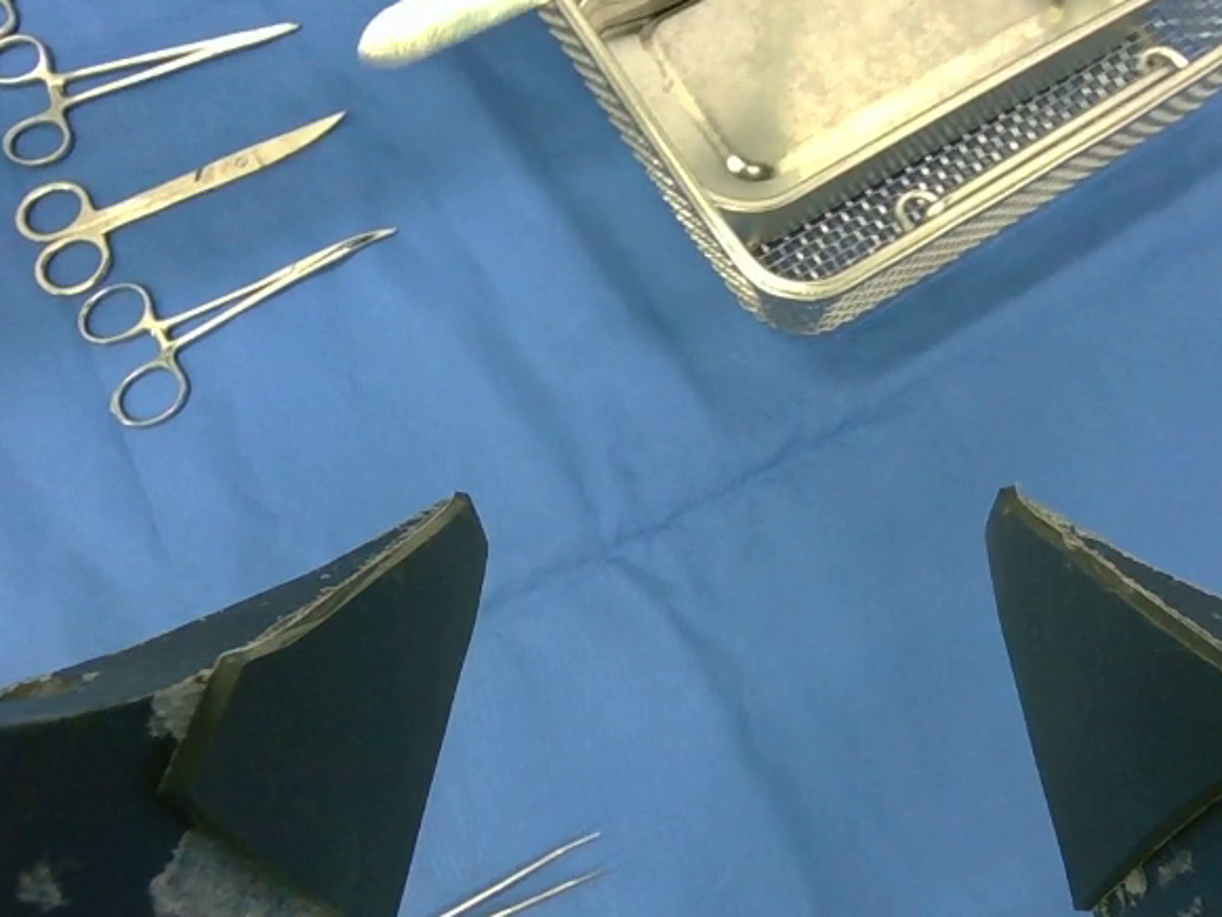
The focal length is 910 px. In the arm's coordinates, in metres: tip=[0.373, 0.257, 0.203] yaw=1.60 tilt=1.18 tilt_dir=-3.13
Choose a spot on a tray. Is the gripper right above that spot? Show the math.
Tray: at (1151, 85)
Where the gripper would land: (710, 613)
Gap right in the image ≈ 0.153 m
Gap up in the image ≈ 0.179 m
Image right, in the arm's axes = (cos(yaw), sin(yaw)) = (cos(1.60), sin(1.60)) = (-0.029, 1.000)
Image up, in the arm's axes = (-sin(yaw), cos(yaw)) = (-1.000, -0.029)
Move = gap right * image right + gap up * image up = 0.153 * (-0.029, 1.000) + 0.179 * (-1.000, -0.029) = (-0.183, 0.148) m
New position = tip + move = (0.373, 0.257) + (-0.183, 0.148) = (0.190, 0.405) m
Distance to move = sqrt((-0.183)^2 + 0.148^2) = 0.235 m
Lined up (within 0.02 m)? 0.235 >= 0.02, so no
